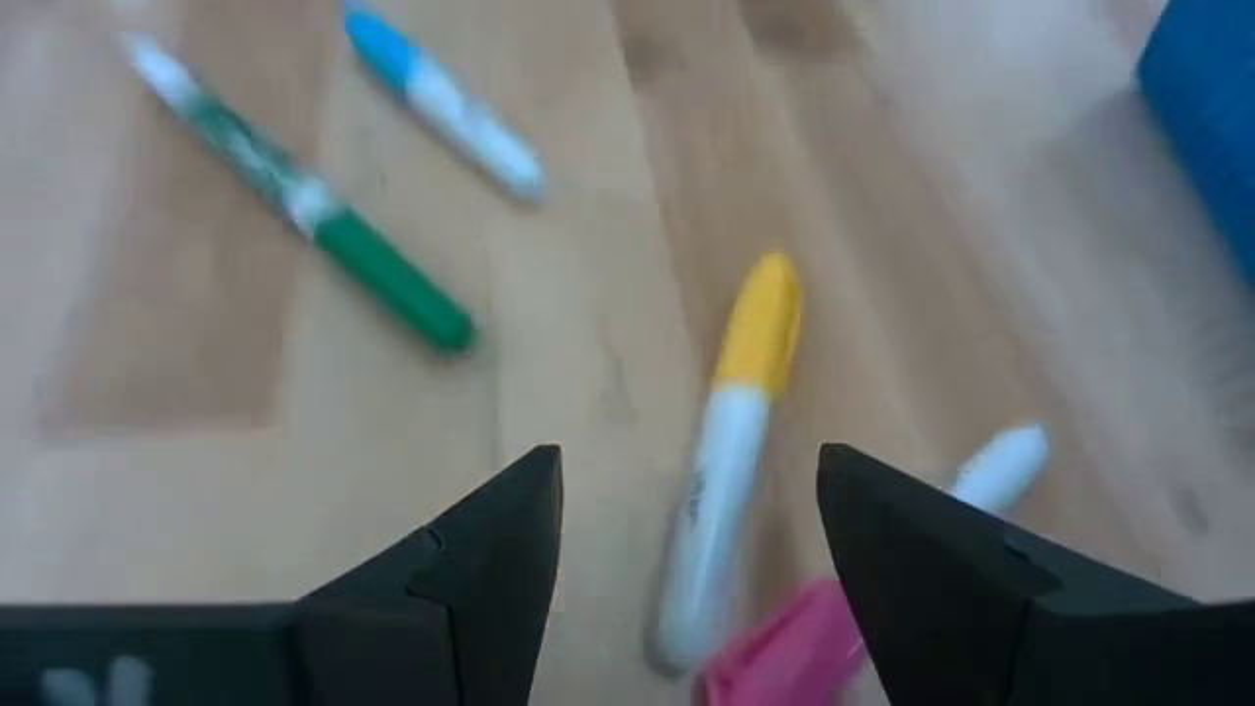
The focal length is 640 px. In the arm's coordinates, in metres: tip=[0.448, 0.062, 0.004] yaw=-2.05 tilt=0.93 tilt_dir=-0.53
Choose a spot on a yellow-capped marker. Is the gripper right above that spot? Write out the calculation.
Yellow-capped marker: pixel (722, 455)
Where the gripper would land: (680, 495)
Error right in the image ≈ 0.007 m
Error up in the image ≈ 0.007 m
Image right, in the arm's axes = (cos(yaw), sin(yaw)) = (cos(-2.05), sin(-2.05)) = (-0.461, -0.887)
Image up, in the arm's axes = (-sin(yaw), cos(yaw)) = (0.887, -0.461)
Move = error right * image right + error up * image up = 0.007 * (-0.461, -0.887) + 0.007 * (0.887, -0.461) = (0.003, -0.009) m
Goal = tip + move = (0.448, 0.062) + (0.003, -0.009) = (0.451, 0.053) m
Distance to move = sqrt(0.003^2 + (-0.009)^2) = 0.009 m
Lined up (within 0.02 m)? 0.009 < 0.02, so yes
